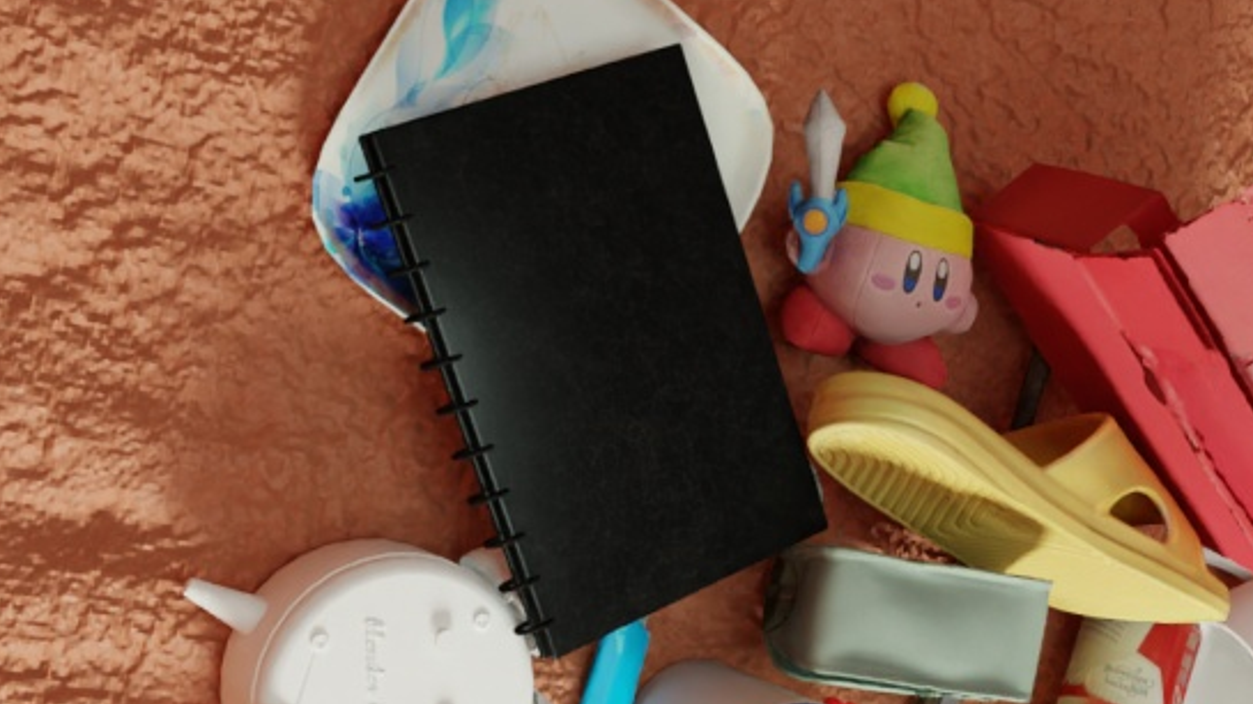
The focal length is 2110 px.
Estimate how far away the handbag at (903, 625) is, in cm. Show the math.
Opposite edges: (762, 603), (1041, 649)
Actual size across the line of sight ≈ 13.8 cm
Size in the image = sqrt((1041 - 762)^2 + (649 - 603)^2) = 283 px
Depth = focal length * actual size / size in the image = 2110 * 13.8 / 283 = 102.9 cm
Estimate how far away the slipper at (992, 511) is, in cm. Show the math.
Opposite edges: (814, 463), (1195, 535)
Actual size across the line of sight ≈ 19.2 cm
Size in the image = sqrt((1195 - 814)^2 + (535 - 463)^2) = 388 px
Depth = focal length * actual size / size in the image = 2110 * 19.2 / 388 = 104.4 cm
